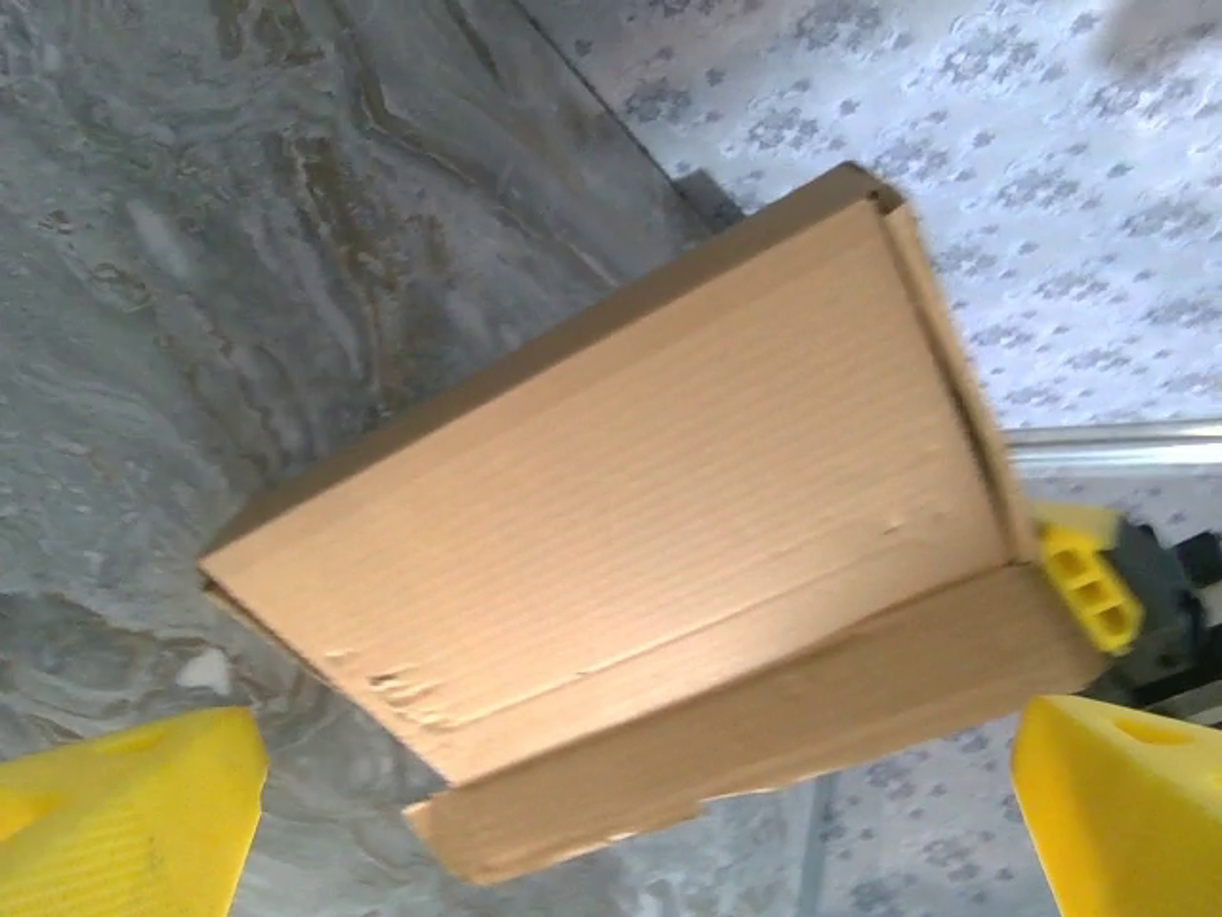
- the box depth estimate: 10.4in
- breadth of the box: 10.3in
